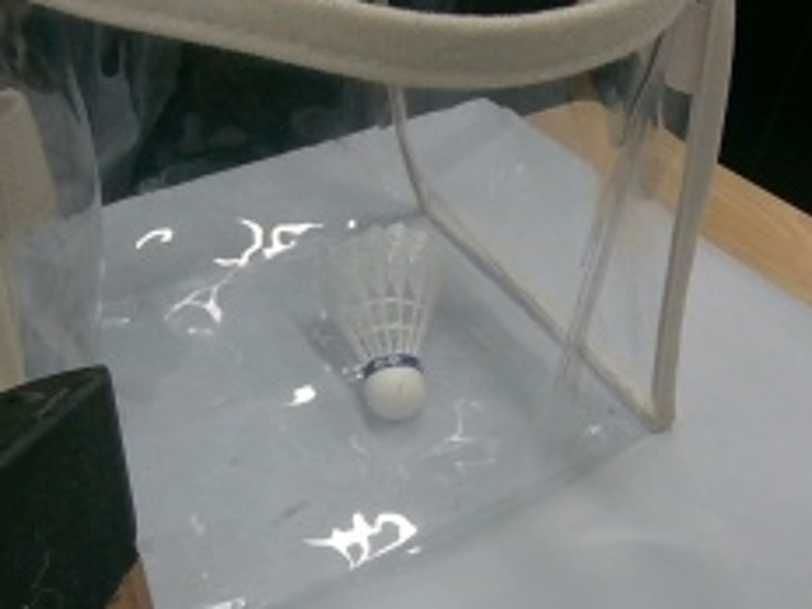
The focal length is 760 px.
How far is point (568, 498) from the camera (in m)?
0.30
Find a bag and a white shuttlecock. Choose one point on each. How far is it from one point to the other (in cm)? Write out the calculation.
Bag: pixel (323, 204), depth: about 44.0 cm
White shuttlecock: pixel (383, 260), depth: about 40.5 cm
Gap in the image plane: about 5.4 cm
Depth gap = 44.0 - 40.5 = 3.5 cm
Distance = sqrt(gap in the image plane^2 + depth gap^2) = sqrt(5.4^2 + 3.5^2) = 6.4 cm
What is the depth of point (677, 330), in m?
0.29
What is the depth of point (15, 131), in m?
0.15
